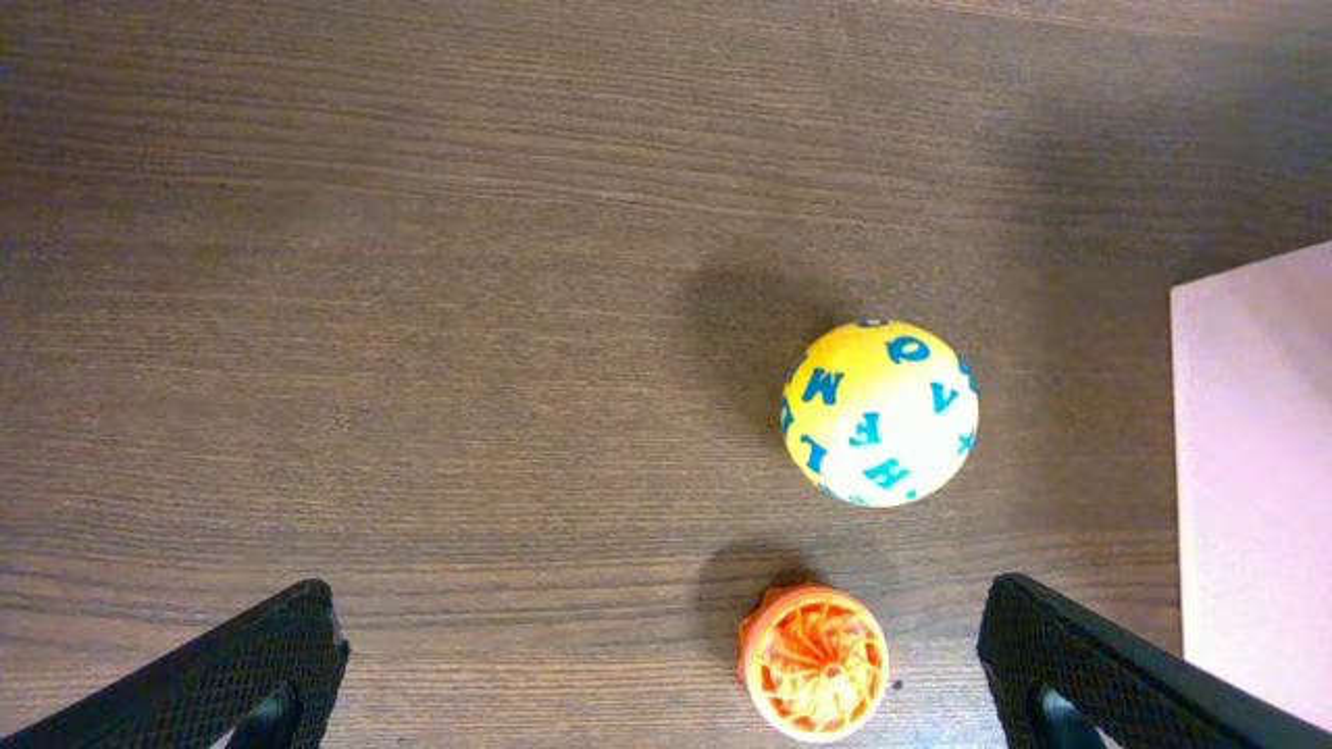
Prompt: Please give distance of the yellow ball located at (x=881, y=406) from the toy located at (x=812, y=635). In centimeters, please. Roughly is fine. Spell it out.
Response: Nine centimetres

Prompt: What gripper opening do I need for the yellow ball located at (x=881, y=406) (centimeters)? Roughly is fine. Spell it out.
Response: Six centimetres

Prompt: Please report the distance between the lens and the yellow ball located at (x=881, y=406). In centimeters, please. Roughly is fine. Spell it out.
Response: Twenty-one centimetres

